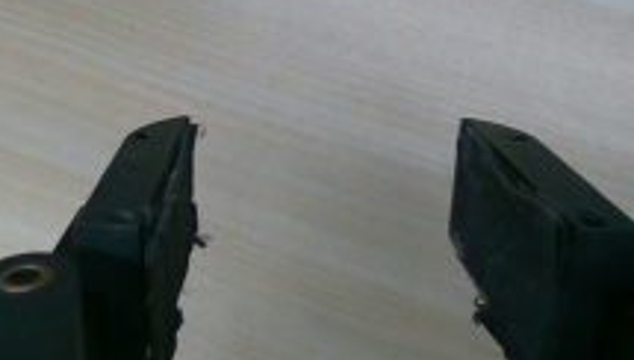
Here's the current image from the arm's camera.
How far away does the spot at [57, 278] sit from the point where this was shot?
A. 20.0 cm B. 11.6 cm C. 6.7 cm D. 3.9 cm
C. 6.7 cm
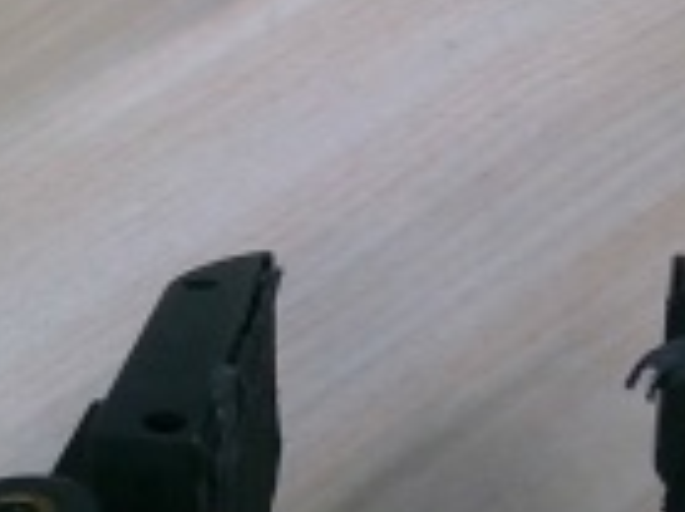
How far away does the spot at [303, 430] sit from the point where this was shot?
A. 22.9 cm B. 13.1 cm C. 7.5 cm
B. 13.1 cm
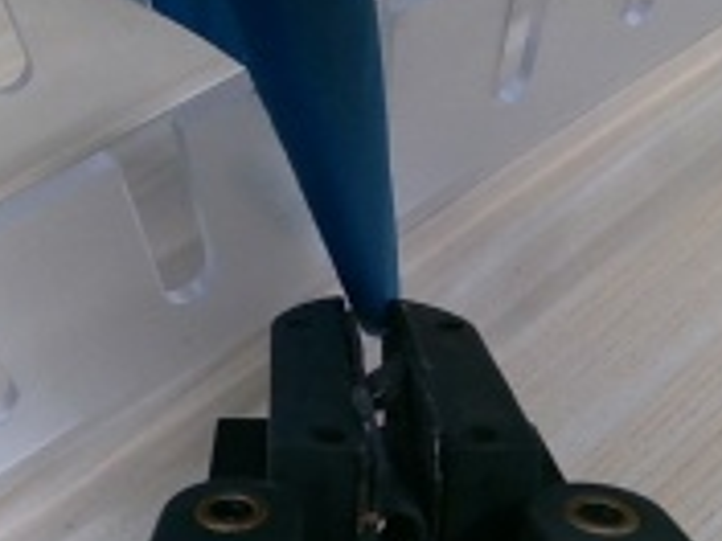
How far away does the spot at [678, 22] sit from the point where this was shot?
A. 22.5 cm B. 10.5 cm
A. 22.5 cm
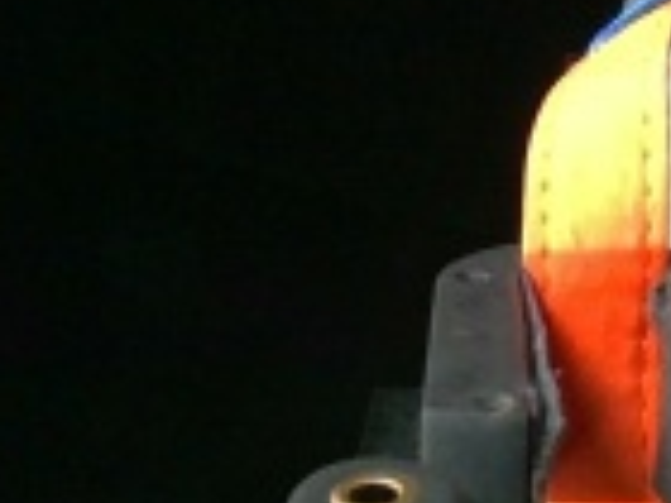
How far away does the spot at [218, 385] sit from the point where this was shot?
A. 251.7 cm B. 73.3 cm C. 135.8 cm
C. 135.8 cm
